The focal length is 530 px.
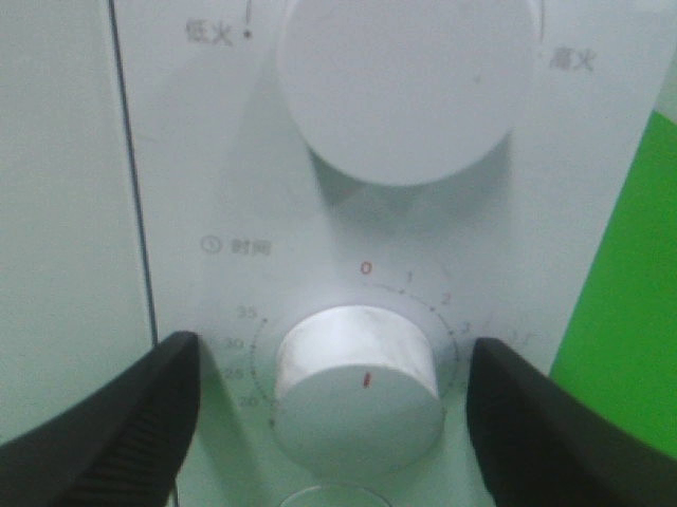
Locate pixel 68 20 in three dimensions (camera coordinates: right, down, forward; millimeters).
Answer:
(-43, -34, 85)

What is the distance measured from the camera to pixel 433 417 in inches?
4.39

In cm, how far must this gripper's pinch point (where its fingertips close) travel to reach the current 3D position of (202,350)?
3.2

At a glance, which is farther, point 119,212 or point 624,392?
point 624,392

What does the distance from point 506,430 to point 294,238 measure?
0.057 m

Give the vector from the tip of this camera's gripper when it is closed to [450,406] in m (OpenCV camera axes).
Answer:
(0.028, 0.012, 0.013)

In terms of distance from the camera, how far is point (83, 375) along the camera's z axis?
0.413ft

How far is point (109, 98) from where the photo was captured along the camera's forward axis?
92 mm

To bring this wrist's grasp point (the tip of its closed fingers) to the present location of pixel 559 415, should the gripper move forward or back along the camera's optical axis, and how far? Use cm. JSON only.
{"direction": "back", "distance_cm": 3.0}

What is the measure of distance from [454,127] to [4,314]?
0.103 m

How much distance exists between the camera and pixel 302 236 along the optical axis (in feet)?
0.349

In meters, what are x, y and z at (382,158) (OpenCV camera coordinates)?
(0.007, -0.011, 0.081)

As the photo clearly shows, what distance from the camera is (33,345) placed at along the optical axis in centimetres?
12.1

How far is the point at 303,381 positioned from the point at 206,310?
0.028 m

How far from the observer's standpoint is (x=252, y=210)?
103 mm

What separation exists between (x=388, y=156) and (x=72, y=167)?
59 mm

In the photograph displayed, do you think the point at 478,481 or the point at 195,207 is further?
the point at 478,481

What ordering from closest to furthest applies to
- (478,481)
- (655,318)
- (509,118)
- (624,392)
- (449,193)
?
(509,118) < (449,193) < (478,481) < (624,392) < (655,318)

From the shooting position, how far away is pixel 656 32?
0.088 m

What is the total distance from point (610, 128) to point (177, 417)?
9.5cm

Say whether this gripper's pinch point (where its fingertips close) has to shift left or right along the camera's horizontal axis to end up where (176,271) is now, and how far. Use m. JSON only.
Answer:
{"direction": "left", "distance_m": 0.034}

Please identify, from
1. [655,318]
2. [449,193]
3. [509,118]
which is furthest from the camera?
[655,318]

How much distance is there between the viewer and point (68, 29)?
86 mm

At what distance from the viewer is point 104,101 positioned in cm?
9.2

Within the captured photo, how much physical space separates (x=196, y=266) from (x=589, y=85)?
0.082m

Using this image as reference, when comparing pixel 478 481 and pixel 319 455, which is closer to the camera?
pixel 319 455

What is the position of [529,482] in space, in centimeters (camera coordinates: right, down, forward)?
(3.5, 4.5, 9.7)
